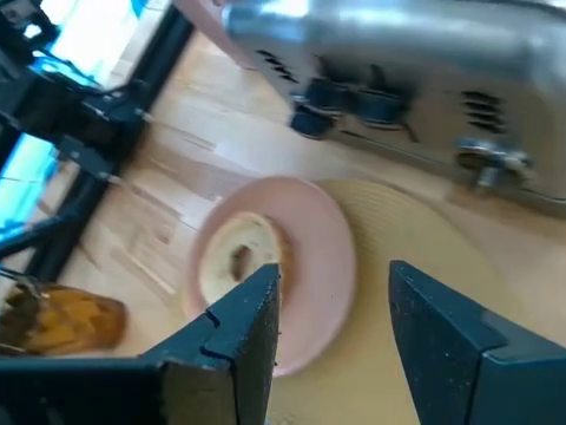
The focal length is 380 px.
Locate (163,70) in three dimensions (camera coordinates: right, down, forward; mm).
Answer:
(-188, -224, 608)

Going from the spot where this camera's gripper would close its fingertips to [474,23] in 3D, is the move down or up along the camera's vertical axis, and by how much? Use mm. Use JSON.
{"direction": "up", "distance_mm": 102}

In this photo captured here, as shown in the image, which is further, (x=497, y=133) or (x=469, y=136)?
(x=469, y=136)

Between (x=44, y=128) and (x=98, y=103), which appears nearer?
(x=44, y=128)

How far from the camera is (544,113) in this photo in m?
0.17

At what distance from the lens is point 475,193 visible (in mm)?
315

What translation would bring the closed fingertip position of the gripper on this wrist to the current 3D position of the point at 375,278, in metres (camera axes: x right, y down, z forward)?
(0.068, 0.039, 0.229)

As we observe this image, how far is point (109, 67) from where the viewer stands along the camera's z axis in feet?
2.31

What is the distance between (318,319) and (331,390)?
61mm

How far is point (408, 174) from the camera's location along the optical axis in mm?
352

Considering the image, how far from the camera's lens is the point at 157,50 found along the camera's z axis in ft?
2.06

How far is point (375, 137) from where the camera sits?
0.33m

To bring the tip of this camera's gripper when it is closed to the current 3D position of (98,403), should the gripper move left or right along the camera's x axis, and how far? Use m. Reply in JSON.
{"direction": "left", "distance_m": 0.032}

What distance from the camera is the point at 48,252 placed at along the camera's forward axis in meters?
0.61

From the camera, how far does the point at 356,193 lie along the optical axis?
372 mm

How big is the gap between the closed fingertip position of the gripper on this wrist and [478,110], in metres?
0.14

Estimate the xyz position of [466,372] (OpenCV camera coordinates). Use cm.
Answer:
(3.1, 2.7, 6.3)

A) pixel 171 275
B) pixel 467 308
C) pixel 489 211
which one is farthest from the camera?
pixel 171 275

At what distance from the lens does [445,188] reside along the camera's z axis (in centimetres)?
33.1

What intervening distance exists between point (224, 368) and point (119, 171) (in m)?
0.60

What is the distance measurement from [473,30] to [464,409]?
0.526 feet

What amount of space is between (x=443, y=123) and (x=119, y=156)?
499 mm

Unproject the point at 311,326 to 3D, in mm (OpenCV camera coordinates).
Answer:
(27, 104, 345)

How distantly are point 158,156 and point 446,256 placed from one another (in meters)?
0.42

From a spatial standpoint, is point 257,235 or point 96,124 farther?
point 96,124

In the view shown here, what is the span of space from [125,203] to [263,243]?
0.29m

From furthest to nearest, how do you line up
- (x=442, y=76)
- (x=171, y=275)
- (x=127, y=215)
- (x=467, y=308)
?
1. (x=127, y=215)
2. (x=171, y=275)
3. (x=442, y=76)
4. (x=467, y=308)
